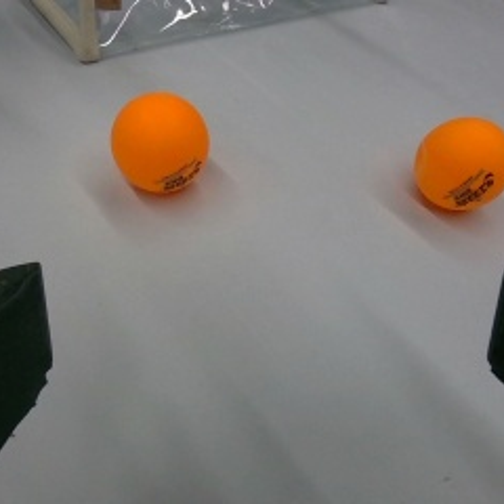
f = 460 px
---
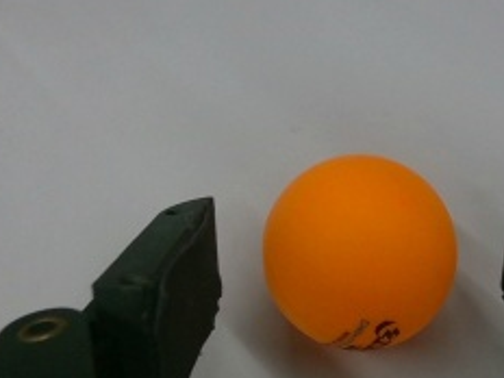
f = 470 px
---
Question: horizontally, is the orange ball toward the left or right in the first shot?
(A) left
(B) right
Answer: A

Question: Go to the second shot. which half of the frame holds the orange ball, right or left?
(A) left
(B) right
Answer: B

